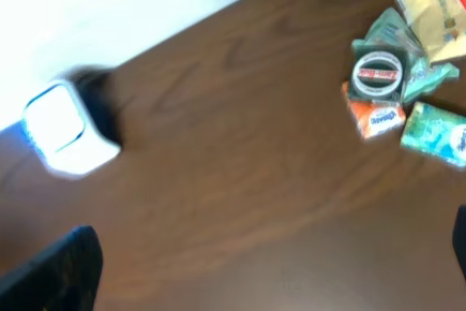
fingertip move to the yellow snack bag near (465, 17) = right by 22.4 cm, up by 1.1 cm, forward by 33.2 cm
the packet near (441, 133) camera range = 38.8 cm
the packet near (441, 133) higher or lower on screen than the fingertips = higher
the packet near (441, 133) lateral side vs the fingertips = right
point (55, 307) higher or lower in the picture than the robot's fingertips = lower
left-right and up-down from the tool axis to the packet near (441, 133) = right by 19.6 cm, down by 10.7 cm
